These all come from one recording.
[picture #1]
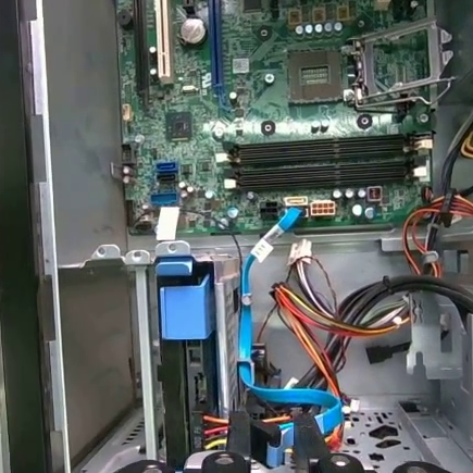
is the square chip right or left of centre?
right
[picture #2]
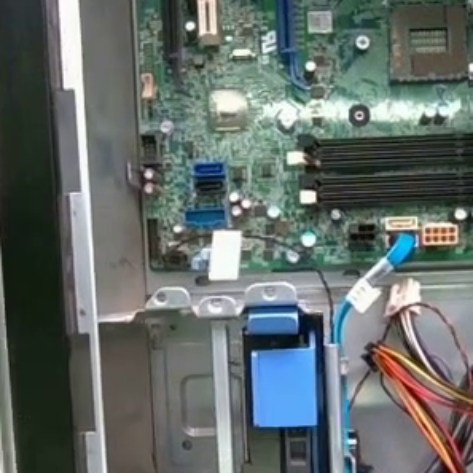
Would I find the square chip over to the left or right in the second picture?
right
